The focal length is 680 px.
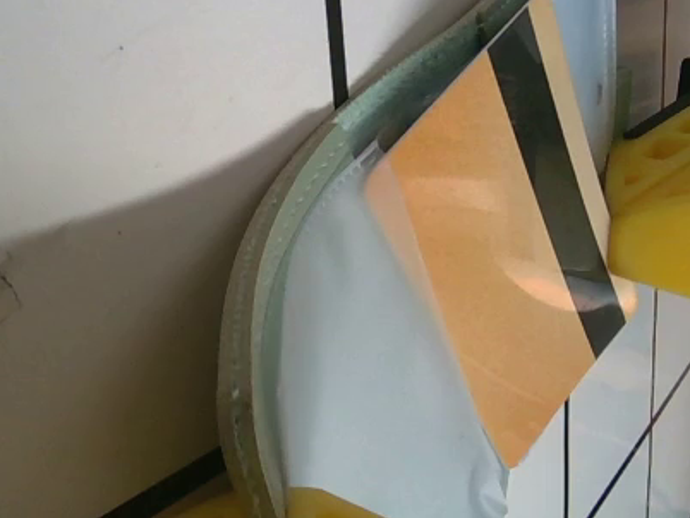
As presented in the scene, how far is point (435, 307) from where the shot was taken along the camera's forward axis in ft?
0.401

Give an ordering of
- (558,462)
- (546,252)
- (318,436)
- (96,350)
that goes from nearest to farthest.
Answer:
(96,350)
(318,436)
(546,252)
(558,462)

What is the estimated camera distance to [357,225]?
0.350 feet

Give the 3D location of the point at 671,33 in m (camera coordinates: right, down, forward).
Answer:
(0.121, -0.084, 0.269)

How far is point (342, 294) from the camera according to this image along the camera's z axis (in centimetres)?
10.5

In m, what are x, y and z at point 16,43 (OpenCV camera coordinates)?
(-0.033, -0.021, 0.064)

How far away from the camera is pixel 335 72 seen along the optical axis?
10.6cm

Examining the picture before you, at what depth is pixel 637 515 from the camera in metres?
0.296

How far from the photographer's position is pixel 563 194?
0.466ft

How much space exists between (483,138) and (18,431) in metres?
0.089

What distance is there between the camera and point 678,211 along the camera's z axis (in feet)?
0.509

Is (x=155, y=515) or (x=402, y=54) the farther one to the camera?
(x=402, y=54)

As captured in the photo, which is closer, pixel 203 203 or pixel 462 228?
pixel 203 203

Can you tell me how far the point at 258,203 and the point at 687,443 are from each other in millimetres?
350

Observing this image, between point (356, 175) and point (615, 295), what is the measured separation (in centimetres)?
9.0

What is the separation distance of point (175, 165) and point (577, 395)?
171 mm

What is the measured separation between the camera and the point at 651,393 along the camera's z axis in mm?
294
